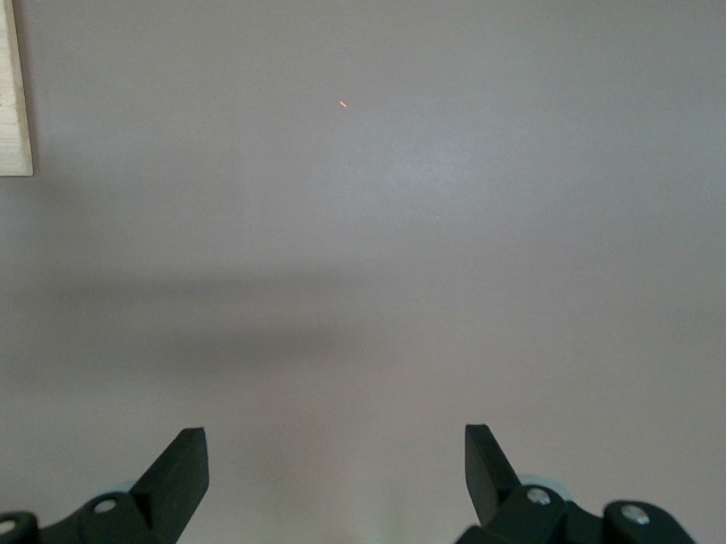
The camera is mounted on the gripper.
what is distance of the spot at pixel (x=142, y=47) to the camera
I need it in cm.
Around 55.9 centimetres
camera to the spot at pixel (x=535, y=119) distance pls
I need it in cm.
Around 58.0 centimetres
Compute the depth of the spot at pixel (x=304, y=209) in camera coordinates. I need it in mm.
Around 592 millimetres
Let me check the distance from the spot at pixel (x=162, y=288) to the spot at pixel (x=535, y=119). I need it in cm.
Around 55.6 centimetres
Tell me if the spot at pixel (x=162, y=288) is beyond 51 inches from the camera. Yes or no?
No
